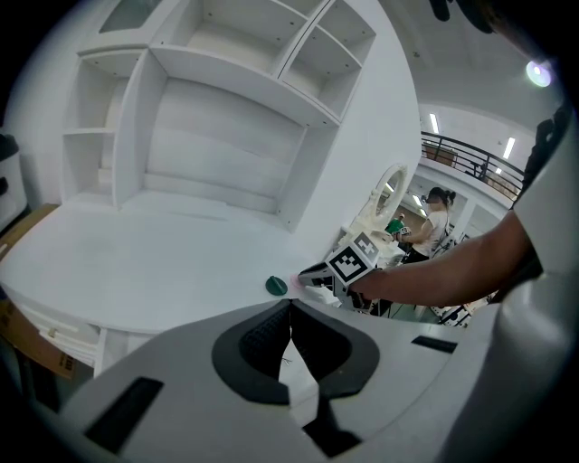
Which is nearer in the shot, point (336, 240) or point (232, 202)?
point (232, 202)

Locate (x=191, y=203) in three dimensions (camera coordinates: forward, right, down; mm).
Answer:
(490, -396, -116)

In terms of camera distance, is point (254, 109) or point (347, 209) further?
point (347, 209)

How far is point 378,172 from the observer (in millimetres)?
1055

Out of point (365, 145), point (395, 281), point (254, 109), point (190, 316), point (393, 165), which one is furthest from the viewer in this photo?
point (393, 165)

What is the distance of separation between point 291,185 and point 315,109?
370 mm

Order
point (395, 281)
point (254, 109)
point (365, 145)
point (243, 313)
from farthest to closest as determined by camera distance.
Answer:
1. point (365, 145)
2. point (254, 109)
3. point (395, 281)
4. point (243, 313)

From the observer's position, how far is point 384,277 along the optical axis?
22.2cm

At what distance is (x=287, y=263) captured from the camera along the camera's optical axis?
42.4cm

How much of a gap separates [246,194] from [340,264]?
0.59 metres

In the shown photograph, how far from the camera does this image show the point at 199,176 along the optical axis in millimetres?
539

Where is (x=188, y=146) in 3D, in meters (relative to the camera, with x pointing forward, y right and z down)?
(0.452, -0.424, -0.369)

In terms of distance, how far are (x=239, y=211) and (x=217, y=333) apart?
2.077ft

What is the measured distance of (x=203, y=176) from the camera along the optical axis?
54.6 centimetres

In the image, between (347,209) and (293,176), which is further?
(347,209)

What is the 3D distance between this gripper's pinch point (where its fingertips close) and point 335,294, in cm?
19.4

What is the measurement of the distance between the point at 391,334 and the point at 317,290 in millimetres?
341

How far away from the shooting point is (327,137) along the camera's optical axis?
0.50 metres

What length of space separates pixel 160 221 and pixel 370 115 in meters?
1.32

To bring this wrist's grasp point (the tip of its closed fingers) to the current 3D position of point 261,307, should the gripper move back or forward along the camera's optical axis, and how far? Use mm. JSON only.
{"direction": "back", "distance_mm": 20}

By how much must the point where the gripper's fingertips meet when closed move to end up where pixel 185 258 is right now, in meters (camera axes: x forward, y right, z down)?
(0.166, -0.250, 0.008)

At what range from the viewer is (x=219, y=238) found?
0.40 metres

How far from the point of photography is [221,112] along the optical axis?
0.44m

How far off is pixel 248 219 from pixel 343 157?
29.33 inches

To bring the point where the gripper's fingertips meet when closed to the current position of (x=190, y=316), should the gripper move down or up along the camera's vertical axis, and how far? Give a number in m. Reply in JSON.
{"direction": "down", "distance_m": 0.088}

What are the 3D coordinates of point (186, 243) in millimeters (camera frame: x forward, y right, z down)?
(316, -268, 31)

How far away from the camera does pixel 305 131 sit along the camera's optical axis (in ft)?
2.03
